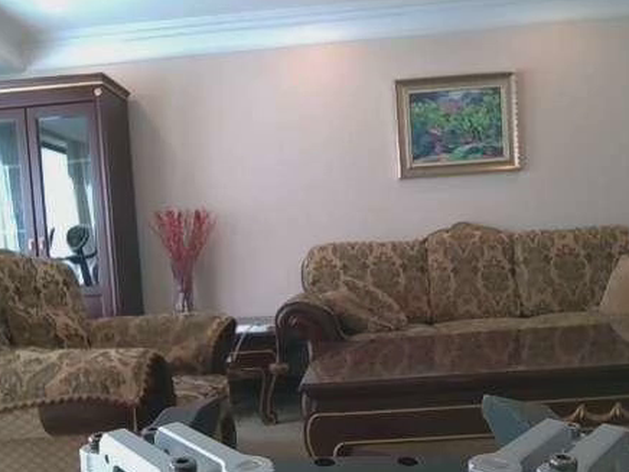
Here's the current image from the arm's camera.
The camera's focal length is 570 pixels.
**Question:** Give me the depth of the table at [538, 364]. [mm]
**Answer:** ~1659mm.

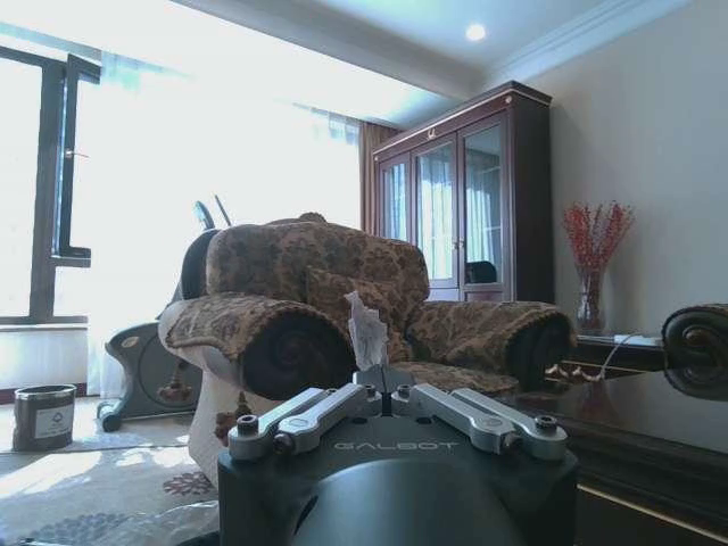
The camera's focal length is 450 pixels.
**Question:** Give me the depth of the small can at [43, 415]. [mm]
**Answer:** ~1831mm.

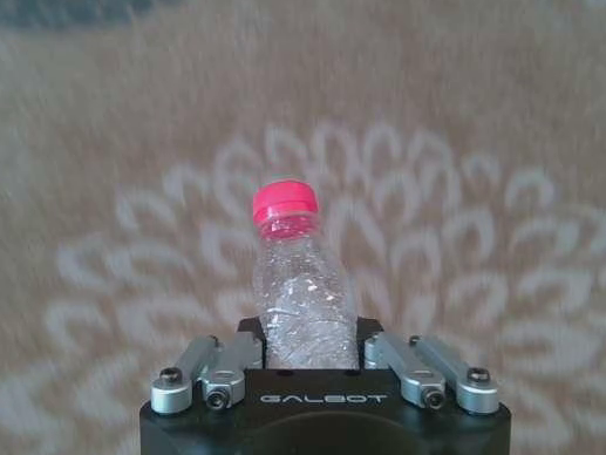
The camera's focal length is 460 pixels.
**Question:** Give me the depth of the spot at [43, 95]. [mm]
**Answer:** ~408mm.

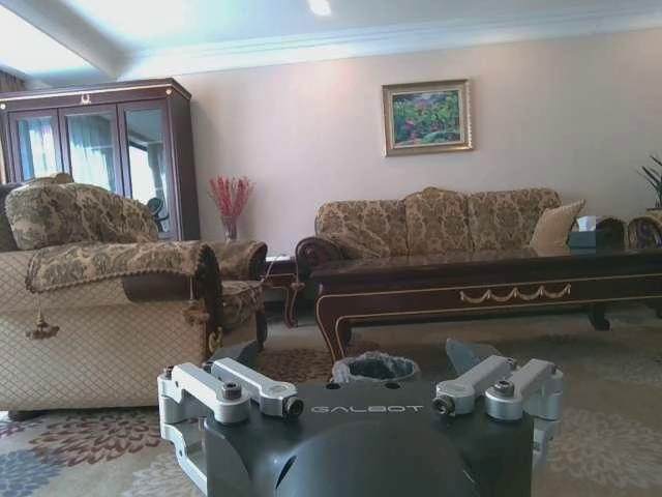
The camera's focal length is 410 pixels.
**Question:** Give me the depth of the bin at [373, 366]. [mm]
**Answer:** ~1250mm.

